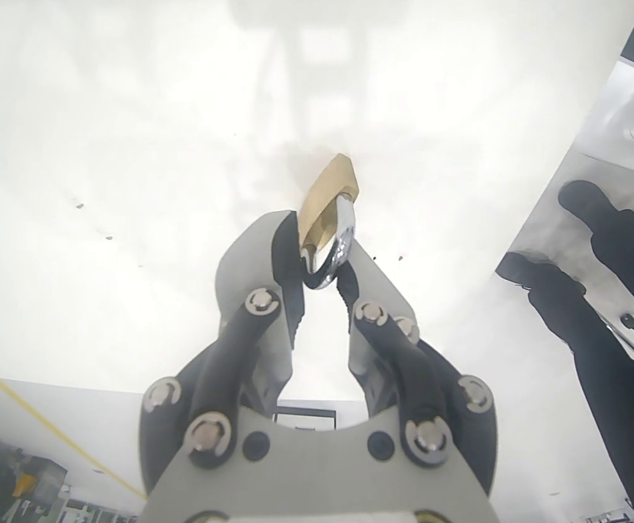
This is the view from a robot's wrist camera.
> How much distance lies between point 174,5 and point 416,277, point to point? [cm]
19 cm
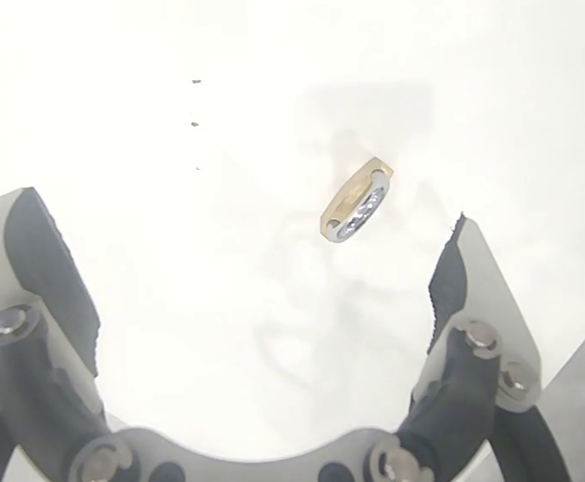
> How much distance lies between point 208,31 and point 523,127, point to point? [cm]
17 cm
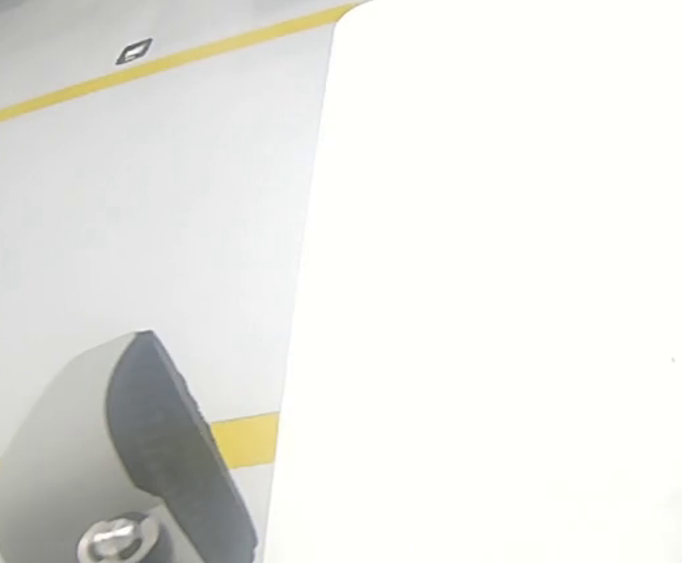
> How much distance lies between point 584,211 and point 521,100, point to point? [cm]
11 cm
